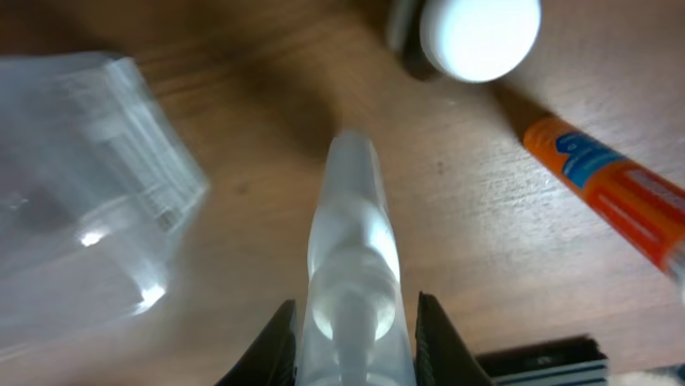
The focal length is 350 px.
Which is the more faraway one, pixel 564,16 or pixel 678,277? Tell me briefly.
Pixel 564,16 is more distant.

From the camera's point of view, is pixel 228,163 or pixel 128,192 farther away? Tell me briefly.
My answer is pixel 228,163.

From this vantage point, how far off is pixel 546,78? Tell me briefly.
Depth: 21.1 cm.

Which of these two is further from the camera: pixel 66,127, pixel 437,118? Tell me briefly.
The farther one is pixel 437,118.

